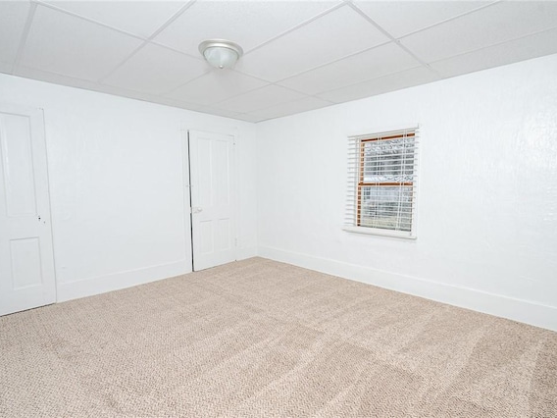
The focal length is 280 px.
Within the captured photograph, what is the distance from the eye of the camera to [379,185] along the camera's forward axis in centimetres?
373

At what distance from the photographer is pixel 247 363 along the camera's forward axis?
2.13m

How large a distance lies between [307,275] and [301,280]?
0.77 feet

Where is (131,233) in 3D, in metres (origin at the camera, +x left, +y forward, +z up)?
(1.98, 3.81, -0.32)

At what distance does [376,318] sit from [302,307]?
0.76 metres

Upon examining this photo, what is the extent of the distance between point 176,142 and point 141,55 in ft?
5.73

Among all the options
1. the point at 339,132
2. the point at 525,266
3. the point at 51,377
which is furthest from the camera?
the point at 339,132

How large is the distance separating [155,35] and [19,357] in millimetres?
2709

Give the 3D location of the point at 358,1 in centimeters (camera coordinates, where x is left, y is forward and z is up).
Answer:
(-50, 178, 130)

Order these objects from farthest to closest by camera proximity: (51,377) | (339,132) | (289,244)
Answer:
1. (289,244)
2. (339,132)
3. (51,377)

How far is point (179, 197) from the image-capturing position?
13.9 feet

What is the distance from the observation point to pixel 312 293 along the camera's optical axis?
11.6 feet

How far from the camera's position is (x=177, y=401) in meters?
1.76

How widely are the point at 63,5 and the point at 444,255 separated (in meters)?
3.98

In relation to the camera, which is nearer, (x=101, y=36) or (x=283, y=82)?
(x=101, y=36)

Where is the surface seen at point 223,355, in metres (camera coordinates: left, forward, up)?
(0.44, 2.23, -1.15)

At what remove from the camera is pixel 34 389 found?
1868 mm

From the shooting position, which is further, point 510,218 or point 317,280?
point 317,280

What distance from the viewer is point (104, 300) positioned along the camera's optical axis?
3323 millimetres

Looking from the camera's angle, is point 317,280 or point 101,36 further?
point 317,280

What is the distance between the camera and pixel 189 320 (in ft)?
9.31

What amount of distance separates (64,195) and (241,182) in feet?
8.51

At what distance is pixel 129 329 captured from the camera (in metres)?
2.66
